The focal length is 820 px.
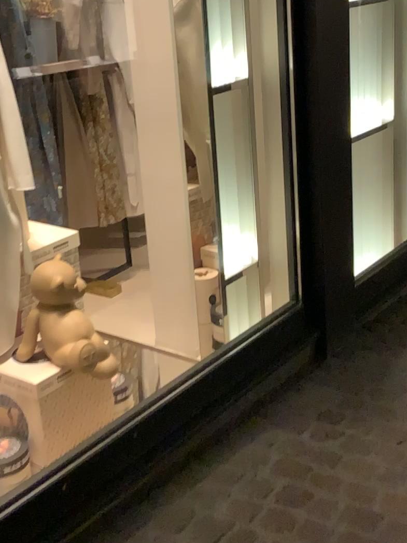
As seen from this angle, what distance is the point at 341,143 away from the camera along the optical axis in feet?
9.15

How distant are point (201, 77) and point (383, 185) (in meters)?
0.91

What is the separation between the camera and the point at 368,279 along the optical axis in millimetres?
3399

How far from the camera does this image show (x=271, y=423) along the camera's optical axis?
2.62 meters

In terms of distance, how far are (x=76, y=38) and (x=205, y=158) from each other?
98 centimetres

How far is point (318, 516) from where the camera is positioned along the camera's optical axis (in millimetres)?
2182

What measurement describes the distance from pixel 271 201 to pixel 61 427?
1.03 metres

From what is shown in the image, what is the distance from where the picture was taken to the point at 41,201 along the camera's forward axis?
11.1 feet

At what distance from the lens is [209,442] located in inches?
99.0

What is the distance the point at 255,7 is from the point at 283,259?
886mm

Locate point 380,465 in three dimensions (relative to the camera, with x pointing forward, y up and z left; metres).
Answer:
(2.39, -0.55, -0.50)

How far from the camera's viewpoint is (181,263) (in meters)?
3.37

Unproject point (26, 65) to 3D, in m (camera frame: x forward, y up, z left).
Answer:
(3.51, 0.89, 0.76)

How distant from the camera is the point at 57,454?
257 cm

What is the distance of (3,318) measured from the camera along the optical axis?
261 centimetres

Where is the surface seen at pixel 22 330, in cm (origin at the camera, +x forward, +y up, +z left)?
(264, -18, 57)
